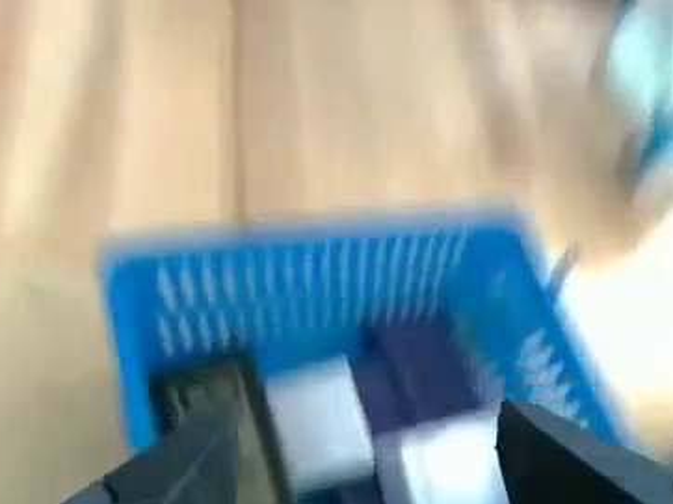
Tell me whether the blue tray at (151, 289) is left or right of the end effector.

From what I can see, left.

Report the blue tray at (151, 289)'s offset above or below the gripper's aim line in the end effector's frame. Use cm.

Just 0.2 centimeters up.

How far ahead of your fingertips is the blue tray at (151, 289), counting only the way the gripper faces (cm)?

8.3 centimeters in the pointing direction.

